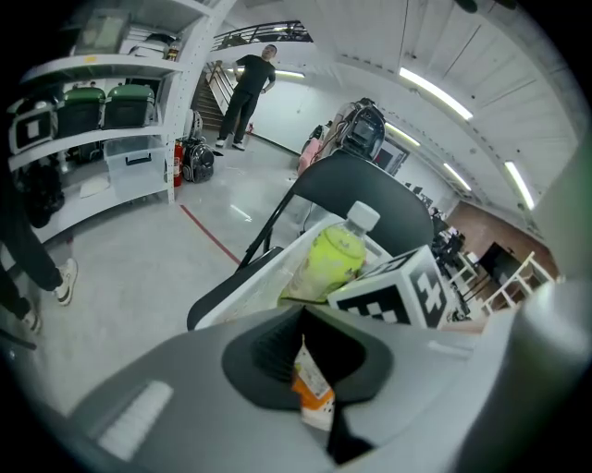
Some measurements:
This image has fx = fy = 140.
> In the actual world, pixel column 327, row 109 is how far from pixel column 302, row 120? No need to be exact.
~0.8 metres
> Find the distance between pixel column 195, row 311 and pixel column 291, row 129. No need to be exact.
~4.8 metres
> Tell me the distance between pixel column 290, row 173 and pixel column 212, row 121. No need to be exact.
~2.6 metres
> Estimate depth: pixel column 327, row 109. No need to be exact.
~3.0 metres
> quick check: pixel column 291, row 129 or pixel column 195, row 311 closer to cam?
Pixel column 195, row 311
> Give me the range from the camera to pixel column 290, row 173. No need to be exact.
~2.8 metres
